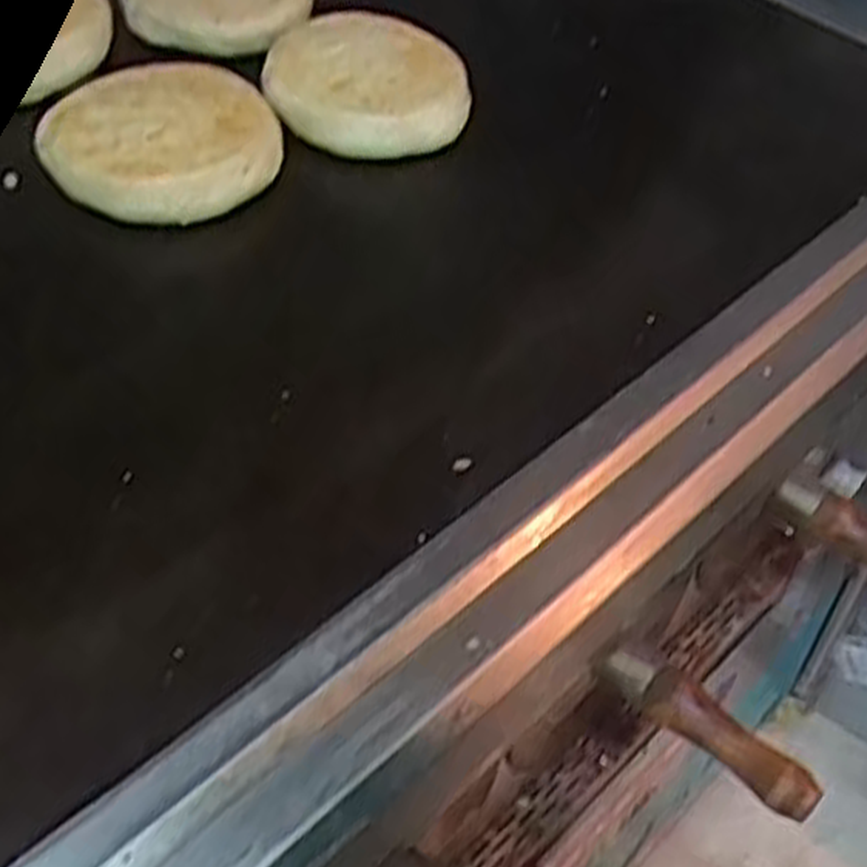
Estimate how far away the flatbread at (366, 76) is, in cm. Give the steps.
Edge pixels: (260, 87), (471, 89)
Real size ≈ 12.9 cm
Size in the image = √((471 - 260)² + (89 - 87)²) = 211 px
Focal length ≈ 1120 px
Distance from the camera = focal length · real size / size in the image = 1120 · 12.9 / 211 = 68.5 cm
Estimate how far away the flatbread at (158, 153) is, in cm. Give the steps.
Edge pixels: (32, 142), (284, 142)
Real size ≈ 14.2 cm
Size in the image = 284 - 32 = 252 px
Distance from the camera = focal length · real size / size in the image = 1120 · 14.2 / 252 = 63.1 cm
